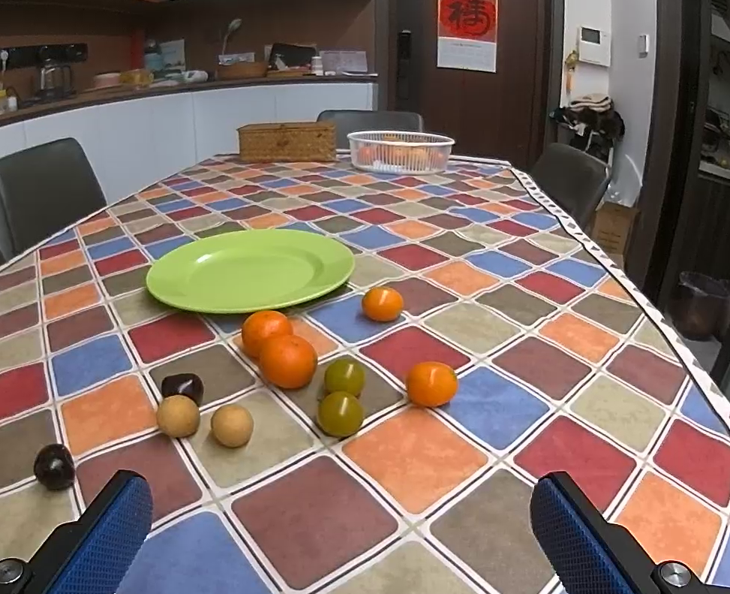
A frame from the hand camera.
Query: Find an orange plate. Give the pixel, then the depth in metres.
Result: I don't see any orange plate in this image.
Query: Relative to the camera, is the point at (242, 4) nearer than the point at (287, 136)?
Result: no
Query: Can you see the empty green plate?
Result: yes
Query: What is the distance between the camera and the point at (649, 28) (metres)? Use a full sentence.
Result: Looking through the camera, the point at (649, 28) is about 1.53 m away.
